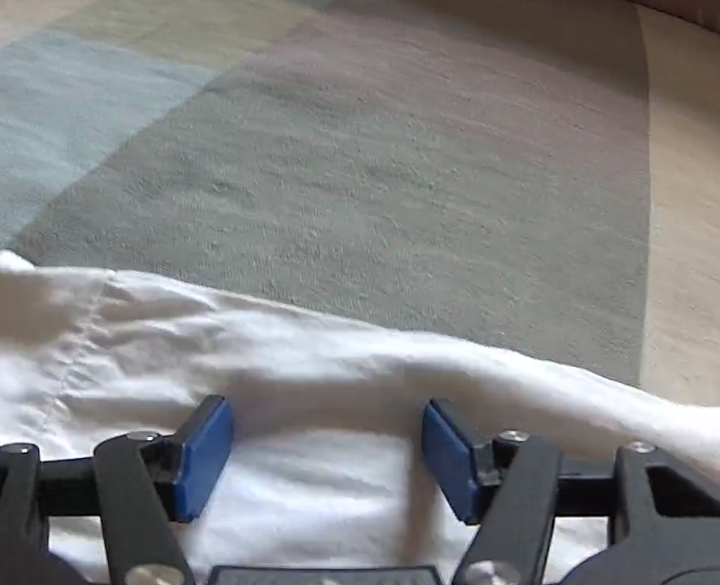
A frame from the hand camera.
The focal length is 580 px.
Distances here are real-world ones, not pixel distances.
Query: Estimate the distance that separates pixel 180,227 and pixel 48,263. Tell me briefly.
Result: Somewhere around 54 mm.
Query: does pixel 180,227 exceed 110 mm in distance from the camera
Result: yes
Query: From where the camera stands, is pixel 653,43 or pixel 310,237 closer? Tell me briefly.
Result: It looks like pixel 310,237 is nearer.
Query: What is the depth value of pixel 48,263? Tell me briefly.
Result: About 195 mm.
Query: Estimate depth: pixel 338,326. Tell me briefly.
Result: I'd estimate 180 mm.
